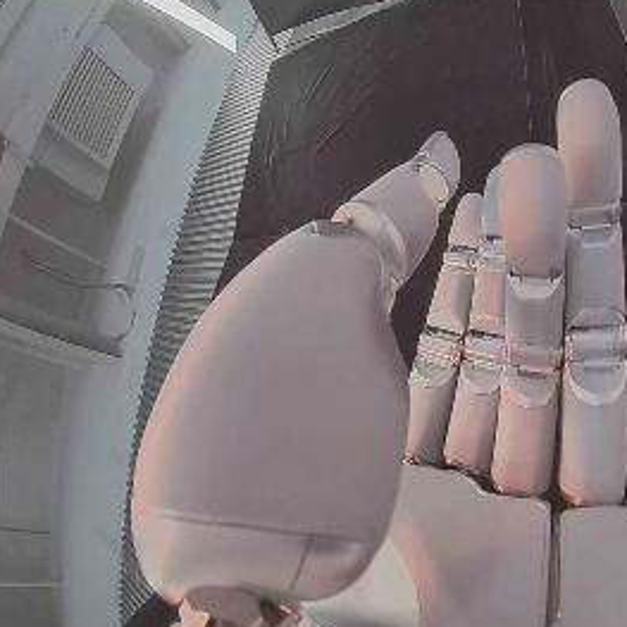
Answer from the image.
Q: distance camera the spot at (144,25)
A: 174.8 centimeters.
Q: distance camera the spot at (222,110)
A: 149.1 centimeters.
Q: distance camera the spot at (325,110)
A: 102.0 centimeters.
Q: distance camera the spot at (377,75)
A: 92.3 centimeters.
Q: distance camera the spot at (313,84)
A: 109.7 centimeters.
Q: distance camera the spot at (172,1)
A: 124.4 centimeters.
